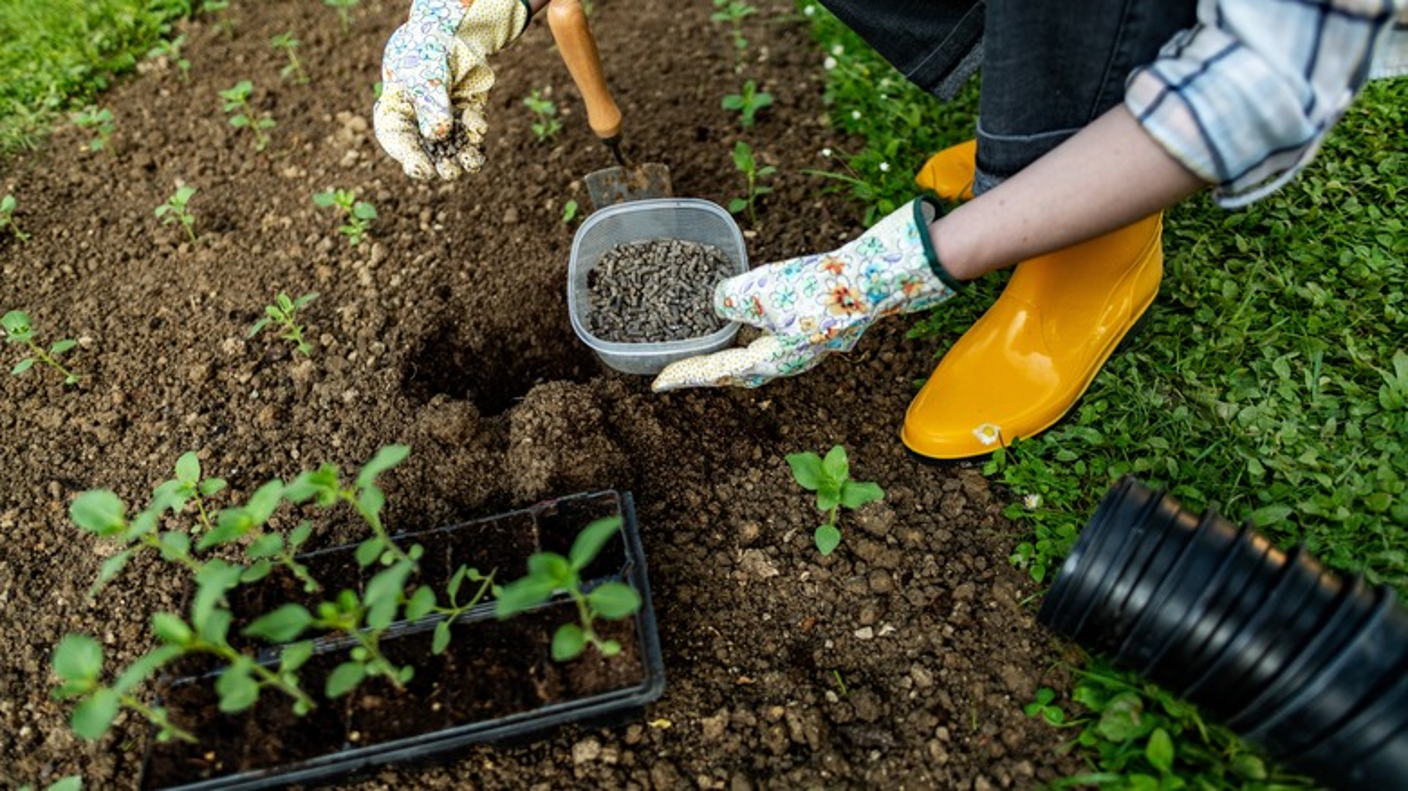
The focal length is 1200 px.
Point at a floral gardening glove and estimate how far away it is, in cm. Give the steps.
Pixel: (822, 304)
Endpoints: (652, 387), (930, 246)
Apparent size = sqrt((930 - 652)^2 + (387 - 246)^2) = 312 px
True size ≈ 18.0 cm
Distance = focal length * true size / apparent size = 1200 * 18.0 / 312 = 69.2 cm
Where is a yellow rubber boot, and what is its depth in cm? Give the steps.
Pixel: (1037, 345)
Endpoints: (919, 454), (1161, 230)
Apparent size = sqrt((1161 - 919)^2 + (454 - 230)^2) = 330 px
True size ≈ 20.6 cm
Distance = focal length * true size / apparent size = 1200 * 20.6 / 330 = 74.9 cm
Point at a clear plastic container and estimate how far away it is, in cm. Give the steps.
Pixel: (647, 230)
Endpoints: (603, 362), (685, 199)
Apparent size = sqrt((685 - 603)^2 + (362 - 199)^2) = 182 px
True size ≈ 13.0 cm
Distance = focal length * true size / apparent size = 1200 * 13.0 / 182 = 85.7 cm
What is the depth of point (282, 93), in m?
1.055
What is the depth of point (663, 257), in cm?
85.8
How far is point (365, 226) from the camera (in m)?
0.915
